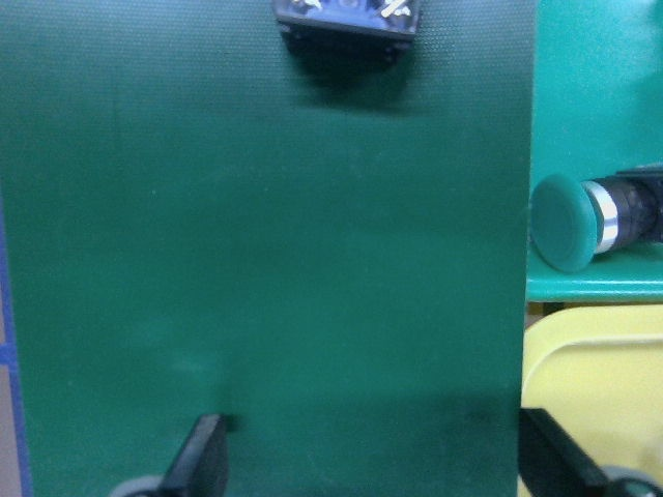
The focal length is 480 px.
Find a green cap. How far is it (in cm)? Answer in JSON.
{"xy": [565, 230], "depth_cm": 18.3}
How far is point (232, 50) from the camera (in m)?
0.129
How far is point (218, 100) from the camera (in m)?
0.131
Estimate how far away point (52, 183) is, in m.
0.131
